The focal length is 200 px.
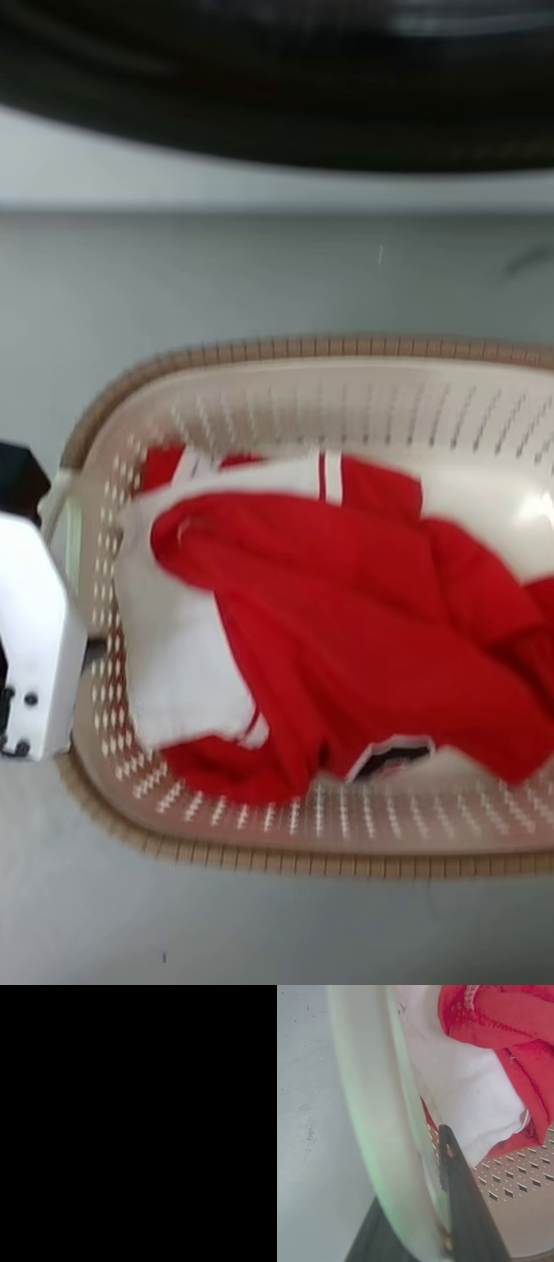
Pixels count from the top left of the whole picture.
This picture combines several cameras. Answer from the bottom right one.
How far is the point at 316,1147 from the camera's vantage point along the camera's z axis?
29.1 centimetres

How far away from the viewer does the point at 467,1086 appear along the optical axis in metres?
0.176

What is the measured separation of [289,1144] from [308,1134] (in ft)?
0.130

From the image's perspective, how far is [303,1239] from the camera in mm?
307

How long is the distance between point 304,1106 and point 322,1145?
71 millimetres

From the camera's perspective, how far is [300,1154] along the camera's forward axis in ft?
0.997

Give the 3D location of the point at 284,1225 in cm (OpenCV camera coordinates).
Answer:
(-18.9, 14.9, 30.9)

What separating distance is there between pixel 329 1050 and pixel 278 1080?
8.3 centimetres

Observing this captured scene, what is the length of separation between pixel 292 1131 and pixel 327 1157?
0.253ft

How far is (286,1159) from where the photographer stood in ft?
1.018

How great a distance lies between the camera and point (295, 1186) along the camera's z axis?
30.0 centimetres

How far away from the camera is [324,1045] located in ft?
0.948

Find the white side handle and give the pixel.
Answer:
(376, 1100)

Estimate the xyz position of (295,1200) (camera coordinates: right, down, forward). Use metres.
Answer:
(-0.169, 0.108, 0.300)

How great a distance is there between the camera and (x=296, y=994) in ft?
0.853
